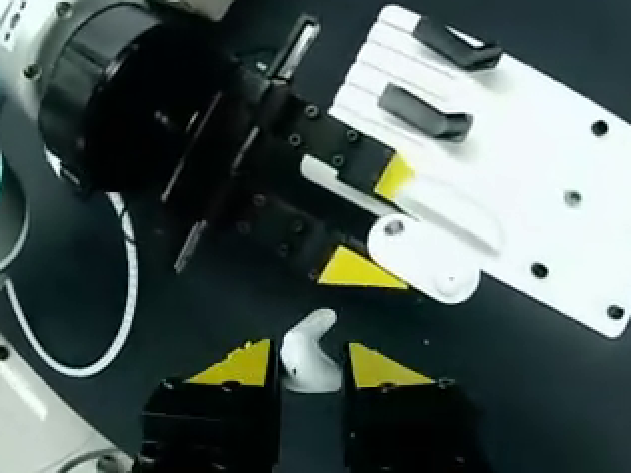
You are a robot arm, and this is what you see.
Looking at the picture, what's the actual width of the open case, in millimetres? 24 millimetres
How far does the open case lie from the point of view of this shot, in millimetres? 161 millimetres
